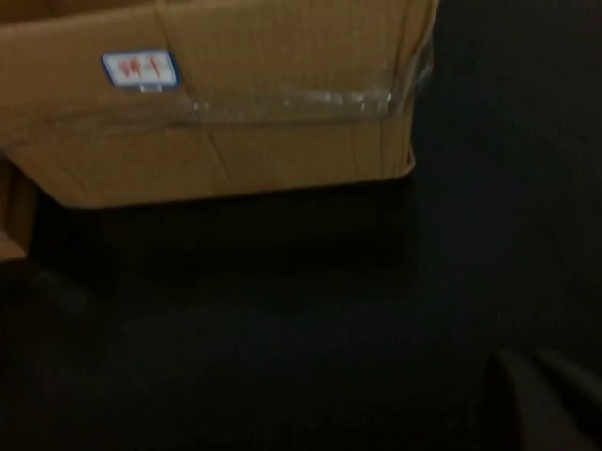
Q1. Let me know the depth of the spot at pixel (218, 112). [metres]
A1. I'd say 0.338 m.

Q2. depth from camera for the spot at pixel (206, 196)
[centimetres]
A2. I'd say 44.4 cm.

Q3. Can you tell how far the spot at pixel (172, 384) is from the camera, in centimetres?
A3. The depth is 38.0 cm.

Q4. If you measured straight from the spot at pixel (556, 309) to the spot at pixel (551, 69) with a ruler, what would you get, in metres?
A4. 0.214 m or so.

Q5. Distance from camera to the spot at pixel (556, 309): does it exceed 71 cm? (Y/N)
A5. N

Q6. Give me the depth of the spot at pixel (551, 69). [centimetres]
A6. 47.1 cm or so.

